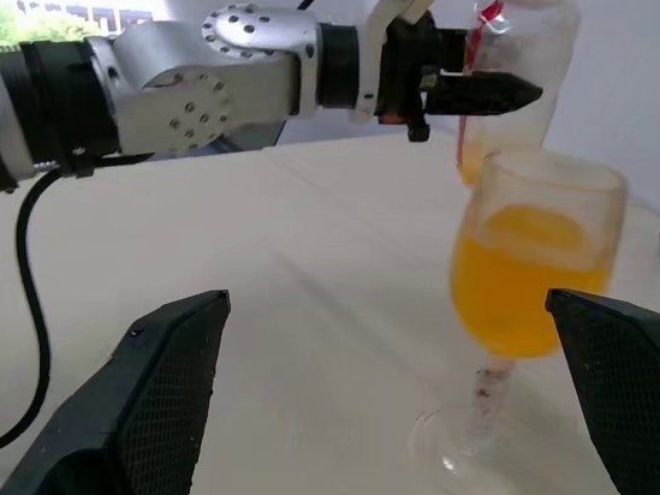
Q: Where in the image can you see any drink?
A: [522, 279]
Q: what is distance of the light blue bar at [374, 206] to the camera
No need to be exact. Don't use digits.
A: Light blue bar not visible.
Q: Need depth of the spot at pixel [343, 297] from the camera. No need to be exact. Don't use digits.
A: Four hundred five millimetres.
